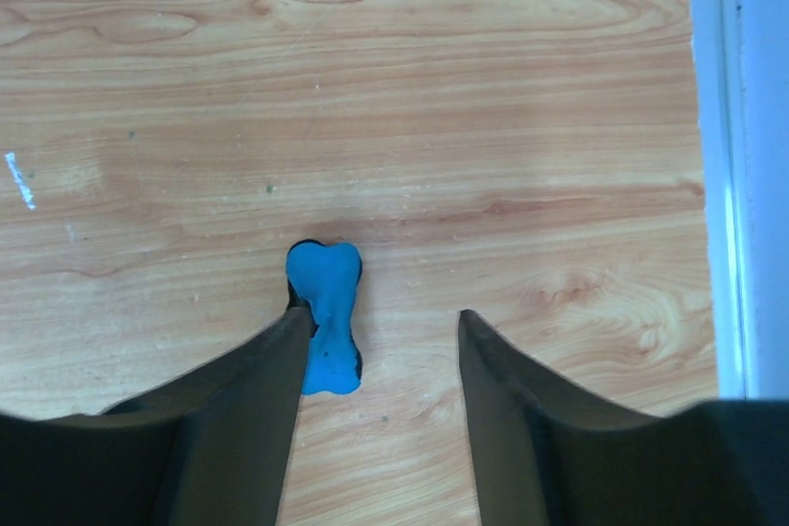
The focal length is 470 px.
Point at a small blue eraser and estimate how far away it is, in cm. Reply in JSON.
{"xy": [324, 312], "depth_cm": 22.3}
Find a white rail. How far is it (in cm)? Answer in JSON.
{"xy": [727, 197], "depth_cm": 33.6}
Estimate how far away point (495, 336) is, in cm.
11.9
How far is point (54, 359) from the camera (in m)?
0.21
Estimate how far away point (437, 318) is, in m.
0.26
